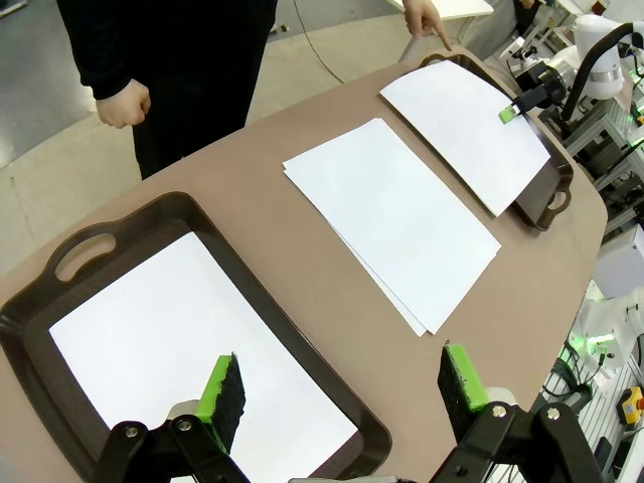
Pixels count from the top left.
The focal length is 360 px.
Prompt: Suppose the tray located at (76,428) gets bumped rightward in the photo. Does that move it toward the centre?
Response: yes

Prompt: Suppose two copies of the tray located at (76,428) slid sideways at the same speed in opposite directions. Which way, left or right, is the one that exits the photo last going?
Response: right

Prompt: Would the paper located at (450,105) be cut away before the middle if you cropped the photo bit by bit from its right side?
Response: yes

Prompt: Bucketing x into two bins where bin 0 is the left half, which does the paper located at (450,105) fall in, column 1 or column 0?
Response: column 1

